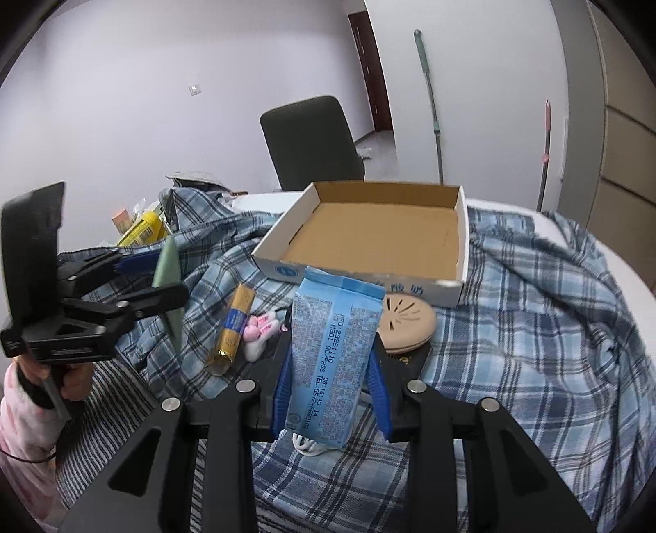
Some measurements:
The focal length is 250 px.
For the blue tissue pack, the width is 3.2cm.
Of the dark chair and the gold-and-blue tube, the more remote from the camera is the dark chair.
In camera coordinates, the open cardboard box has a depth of 22.9cm.
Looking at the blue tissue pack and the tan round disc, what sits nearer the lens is the blue tissue pack.
